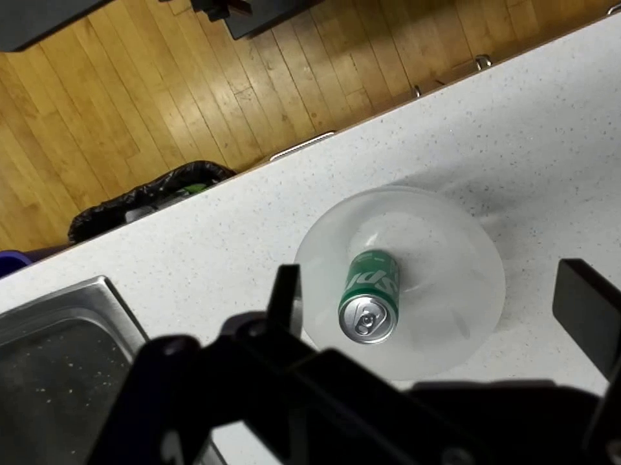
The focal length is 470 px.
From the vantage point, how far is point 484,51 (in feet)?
4.397

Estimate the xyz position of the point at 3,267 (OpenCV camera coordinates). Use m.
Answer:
(-0.694, 0.080, 1.123)

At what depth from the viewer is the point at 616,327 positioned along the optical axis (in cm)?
12.2

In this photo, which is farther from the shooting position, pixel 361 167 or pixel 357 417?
pixel 361 167

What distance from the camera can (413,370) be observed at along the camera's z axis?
1.617 feet

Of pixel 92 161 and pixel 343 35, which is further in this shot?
pixel 92 161

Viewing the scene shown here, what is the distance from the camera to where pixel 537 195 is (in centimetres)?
47.9

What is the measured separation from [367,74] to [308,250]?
1053 mm

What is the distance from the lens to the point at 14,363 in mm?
712

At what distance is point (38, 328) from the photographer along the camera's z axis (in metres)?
0.657

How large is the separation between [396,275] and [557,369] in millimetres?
232

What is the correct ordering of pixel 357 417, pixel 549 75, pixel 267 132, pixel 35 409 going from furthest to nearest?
pixel 267 132 > pixel 35 409 > pixel 549 75 > pixel 357 417

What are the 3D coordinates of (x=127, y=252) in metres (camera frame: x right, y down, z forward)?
(-0.215, 0.024, 0.577)

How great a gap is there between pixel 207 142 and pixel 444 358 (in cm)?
123.9

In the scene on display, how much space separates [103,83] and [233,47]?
0.443 m

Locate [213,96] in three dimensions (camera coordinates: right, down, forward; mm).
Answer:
(-300, -425, 1503)

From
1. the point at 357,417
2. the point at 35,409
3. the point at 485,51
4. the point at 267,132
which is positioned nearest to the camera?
the point at 357,417

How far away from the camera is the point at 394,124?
1.574 feet

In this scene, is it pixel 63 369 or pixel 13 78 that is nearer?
pixel 63 369

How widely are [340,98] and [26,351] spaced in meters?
1.069

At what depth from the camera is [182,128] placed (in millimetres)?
1551

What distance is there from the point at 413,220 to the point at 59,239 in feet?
5.221

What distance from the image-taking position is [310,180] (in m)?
0.512
